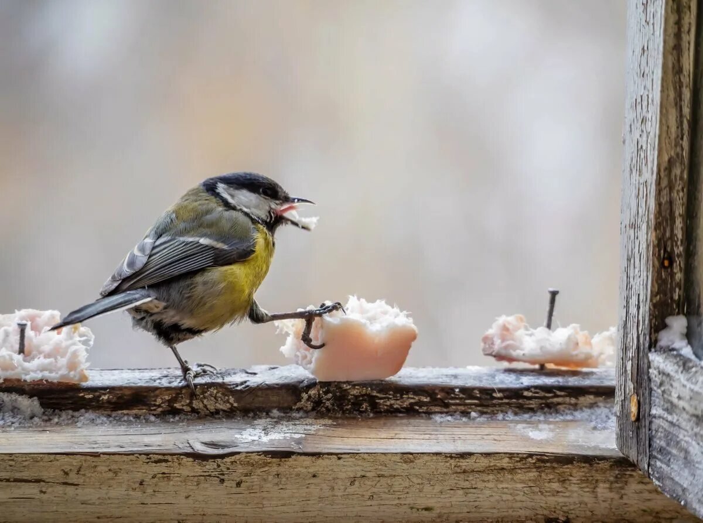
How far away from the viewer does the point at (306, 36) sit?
~56.7 centimeters.
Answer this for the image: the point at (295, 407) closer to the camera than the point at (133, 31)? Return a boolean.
True
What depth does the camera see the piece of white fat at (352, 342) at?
~45.2 centimeters.
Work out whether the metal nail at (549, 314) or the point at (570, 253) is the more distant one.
The point at (570, 253).
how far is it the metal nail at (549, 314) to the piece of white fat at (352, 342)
~10.1 centimeters.
